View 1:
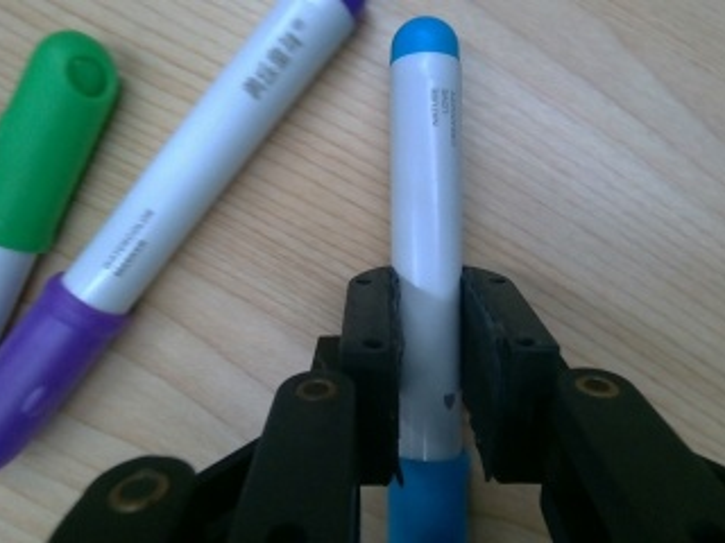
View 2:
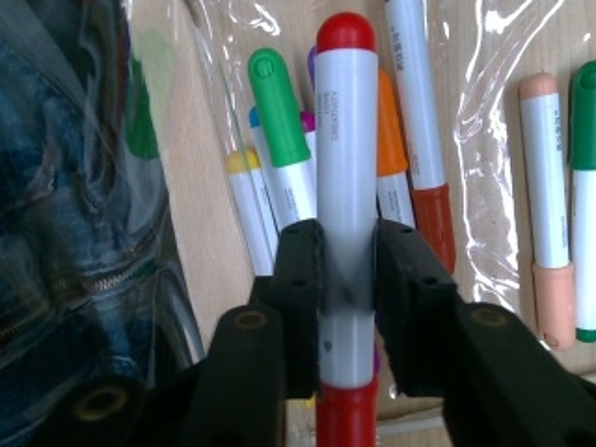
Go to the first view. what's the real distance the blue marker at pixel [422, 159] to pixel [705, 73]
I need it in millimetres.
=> I'd say 76mm.
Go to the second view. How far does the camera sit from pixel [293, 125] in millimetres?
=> Roughly 171mm.
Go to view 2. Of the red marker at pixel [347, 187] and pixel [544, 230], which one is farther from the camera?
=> It would be pixel [544, 230].
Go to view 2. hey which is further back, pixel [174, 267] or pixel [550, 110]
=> The more distant is pixel [174, 267].
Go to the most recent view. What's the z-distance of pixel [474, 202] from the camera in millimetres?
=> About 198mm.
